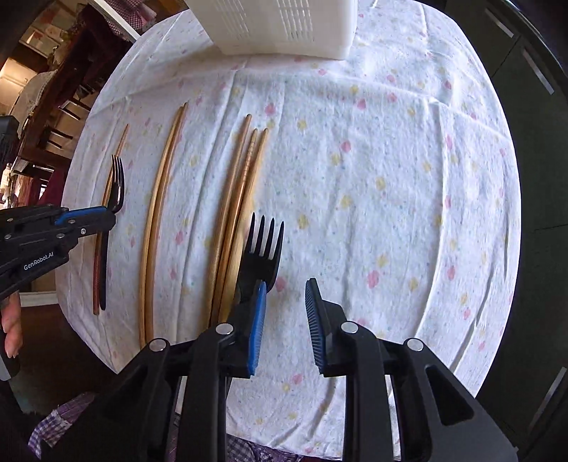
the surface at (122, 122) depth (cm): 21.8
farther from lens, the surface at (260, 286) or the surface at (124, 263): surface at (124, 263)
viewer distance to the surface at (161, 145) (cm): 19.4
the surface at (166, 350) depth value (cm): 6.4
